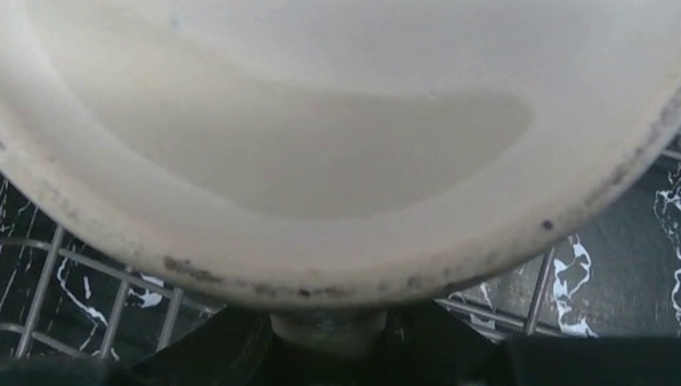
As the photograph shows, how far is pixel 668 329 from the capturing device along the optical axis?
0.889 feet

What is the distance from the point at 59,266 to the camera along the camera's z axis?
0.301m

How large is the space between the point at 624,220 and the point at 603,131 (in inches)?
9.00

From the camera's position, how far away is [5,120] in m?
0.075

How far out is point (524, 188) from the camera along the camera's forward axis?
0.074 meters

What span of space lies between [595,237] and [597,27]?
0.732 ft

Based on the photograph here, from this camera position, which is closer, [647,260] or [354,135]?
[354,135]

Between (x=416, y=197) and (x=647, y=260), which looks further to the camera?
(x=647, y=260)

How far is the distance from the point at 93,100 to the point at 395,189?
44 millimetres

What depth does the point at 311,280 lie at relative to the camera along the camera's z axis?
7.1 cm

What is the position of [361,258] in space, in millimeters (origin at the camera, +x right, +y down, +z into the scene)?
(3, 8, 72)

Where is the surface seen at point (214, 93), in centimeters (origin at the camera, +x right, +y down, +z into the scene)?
(-1.8, -1.4, 8.2)

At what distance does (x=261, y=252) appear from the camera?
0.074 meters

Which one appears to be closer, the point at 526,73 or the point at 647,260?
the point at 526,73

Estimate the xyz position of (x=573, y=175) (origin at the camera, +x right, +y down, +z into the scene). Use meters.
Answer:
(0.030, -0.002, 0.073)

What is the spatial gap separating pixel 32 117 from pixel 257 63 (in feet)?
0.102

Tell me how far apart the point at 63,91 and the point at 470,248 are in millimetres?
59

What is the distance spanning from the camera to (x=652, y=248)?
0.903 ft

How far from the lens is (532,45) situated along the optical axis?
80 millimetres

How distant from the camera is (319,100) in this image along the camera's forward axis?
0.081 m
